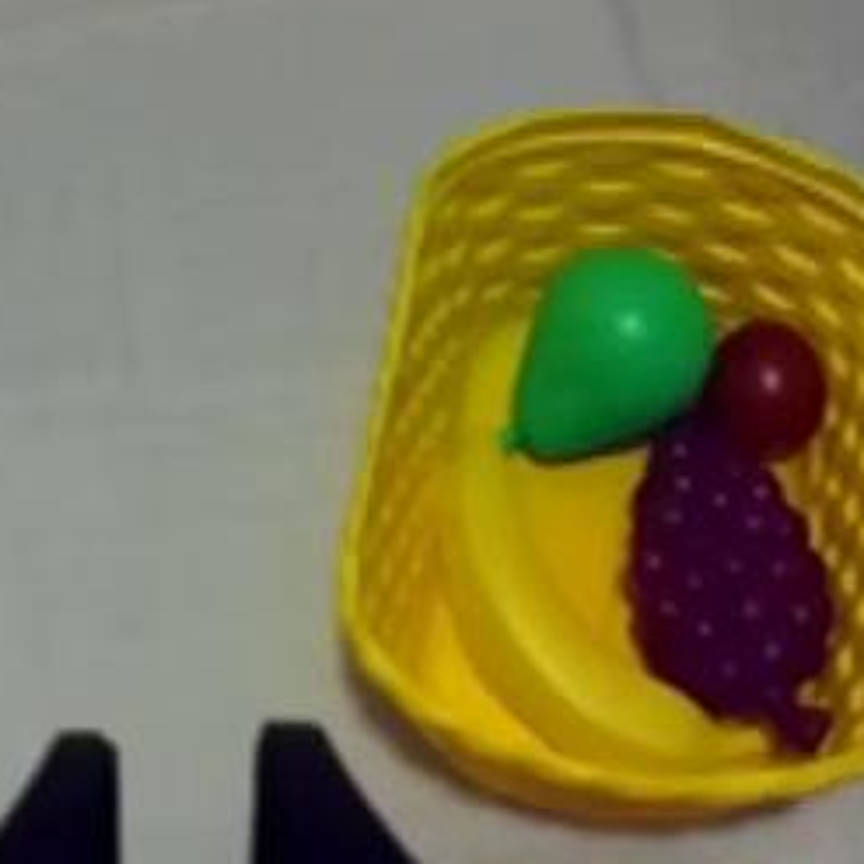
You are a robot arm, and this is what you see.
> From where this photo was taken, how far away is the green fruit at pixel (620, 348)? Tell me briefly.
It's 44 centimetres away.
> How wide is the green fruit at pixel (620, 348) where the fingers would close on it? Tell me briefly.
Best guess: 6 centimetres.
